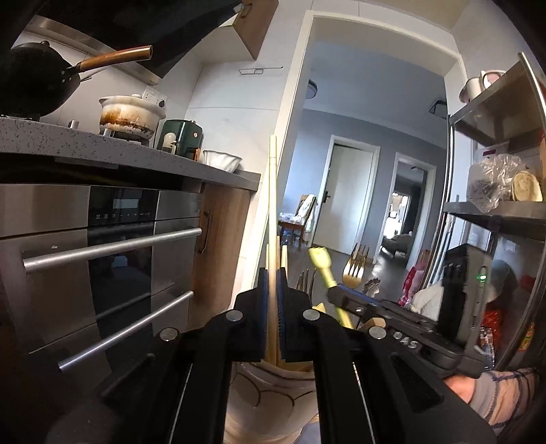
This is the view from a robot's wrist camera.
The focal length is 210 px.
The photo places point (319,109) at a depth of 139.0 inches.
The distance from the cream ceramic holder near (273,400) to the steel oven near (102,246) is 14.2 inches.
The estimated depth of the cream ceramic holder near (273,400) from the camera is 3.5 inches.
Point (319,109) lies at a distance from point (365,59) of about 70.8 inches.
